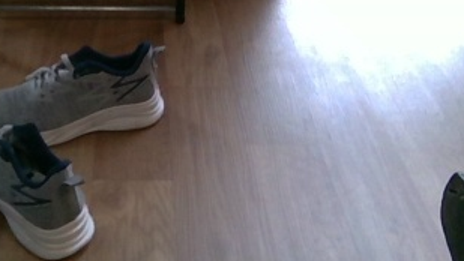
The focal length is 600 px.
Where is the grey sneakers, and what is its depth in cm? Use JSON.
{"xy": [75, 99], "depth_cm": 79.1}
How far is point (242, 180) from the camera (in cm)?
79.0
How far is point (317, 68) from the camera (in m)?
1.01
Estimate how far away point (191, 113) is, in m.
0.91
